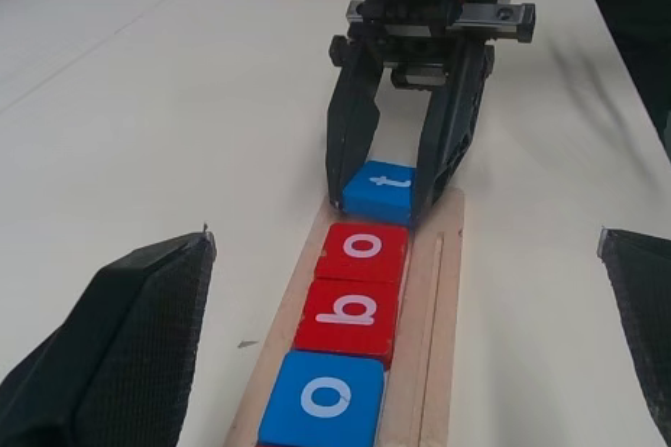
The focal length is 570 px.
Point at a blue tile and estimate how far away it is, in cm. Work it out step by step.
Position in the image: (326, 399)
Endpoints: (273, 393), (378, 412)
Size in the image = sqrt((378 - 273)^2 + (412 - 393)^2) = 107 px
True size: about 2.8 cm
Depth = focal length * true size / size in the image = 570 * 2.8 / 107 = 14.9 cm
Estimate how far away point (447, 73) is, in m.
0.24
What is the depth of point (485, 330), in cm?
18.1
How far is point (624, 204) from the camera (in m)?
0.23
